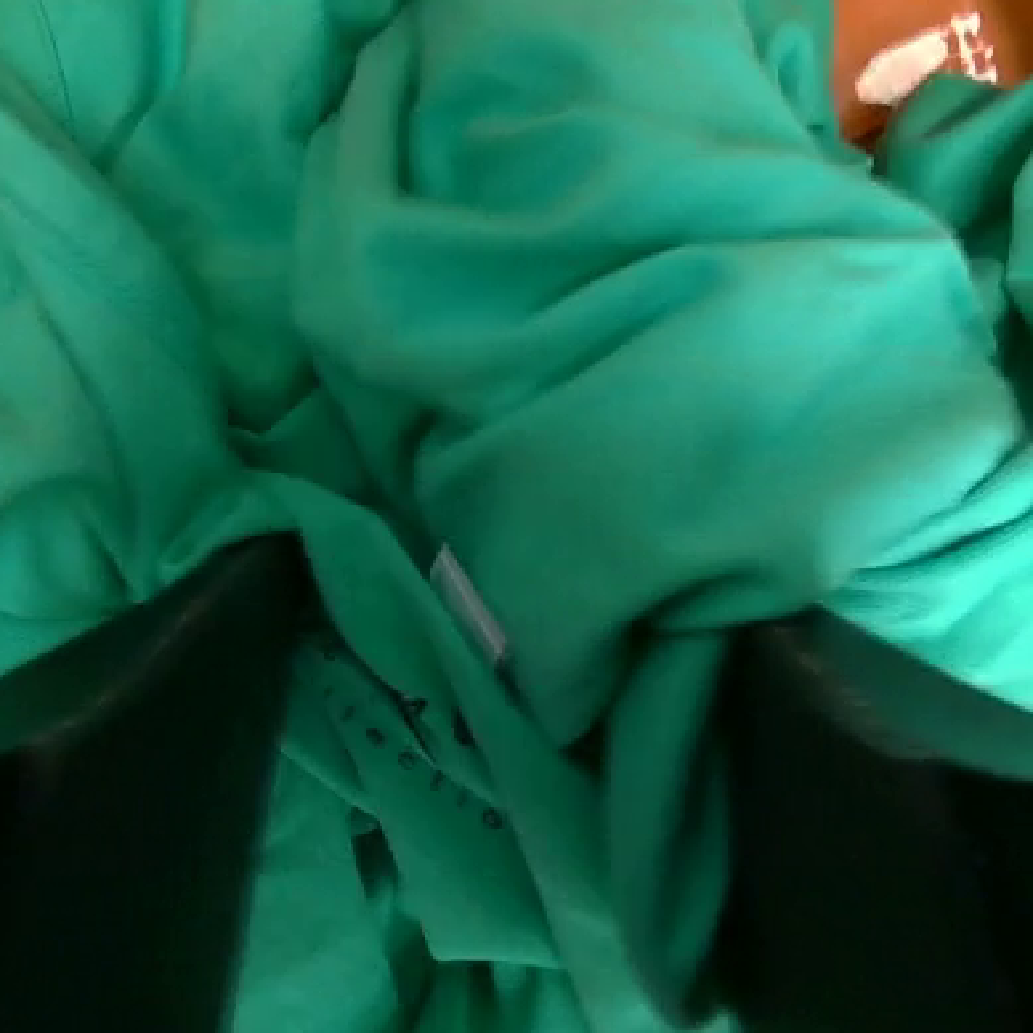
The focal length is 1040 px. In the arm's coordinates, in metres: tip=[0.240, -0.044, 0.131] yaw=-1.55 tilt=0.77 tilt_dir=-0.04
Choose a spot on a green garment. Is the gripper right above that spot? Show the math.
Green garment: at (397, 216)
Going straight down, the gripper lands at: (476, 544)
Error right in the image: about -0.010 m
Error up in the image: about 0.045 m
Image right, in the arm's axes = (cos(yaw), sin(yaw)) = (cos(-1.55), sin(-1.55)) = (0.021, -1.000)
Image up, in the arm's axes = (-sin(yaw), cos(yaw)) = (1.000, 0.021)
Move = error right * image right + error up * image up = -0.010 * (0.021, -1.000) + 0.045 * (1.000, 0.021) = (0.045, 0.011) m
Target = tip + move = (0.240, -0.044) + (0.045, 0.011) = (0.285, -0.033) m
Distance to move = sqrt(0.045^2 + 0.011^2) = 0.046 m
Lined up (within 0.02 m)? 0.046 >= 0.02, so no
